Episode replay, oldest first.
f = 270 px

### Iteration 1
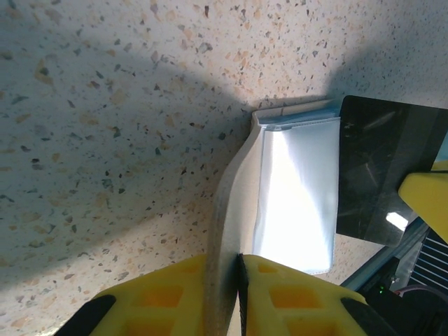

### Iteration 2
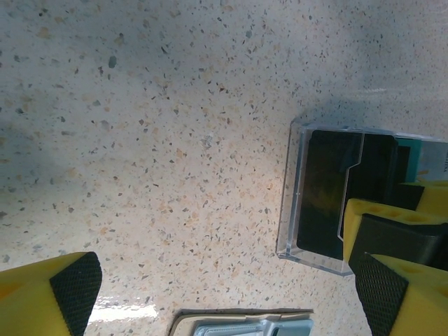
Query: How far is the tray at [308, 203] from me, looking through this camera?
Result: 20.7 centimetres
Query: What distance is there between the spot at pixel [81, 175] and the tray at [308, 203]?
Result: 15.5 centimetres
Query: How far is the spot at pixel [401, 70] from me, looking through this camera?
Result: 29.6 centimetres
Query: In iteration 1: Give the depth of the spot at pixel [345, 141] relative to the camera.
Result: 15.4 centimetres
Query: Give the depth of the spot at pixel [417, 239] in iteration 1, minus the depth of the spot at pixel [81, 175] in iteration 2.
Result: 42.2 centimetres
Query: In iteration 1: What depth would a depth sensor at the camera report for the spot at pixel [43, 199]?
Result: 8.1 centimetres
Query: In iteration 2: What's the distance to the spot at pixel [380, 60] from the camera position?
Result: 26.5 centimetres
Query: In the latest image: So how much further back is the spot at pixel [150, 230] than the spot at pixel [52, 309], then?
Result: 7.7 centimetres
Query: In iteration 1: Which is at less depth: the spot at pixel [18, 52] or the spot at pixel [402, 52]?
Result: the spot at pixel [18, 52]
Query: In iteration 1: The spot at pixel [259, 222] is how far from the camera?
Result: 13.5 centimetres
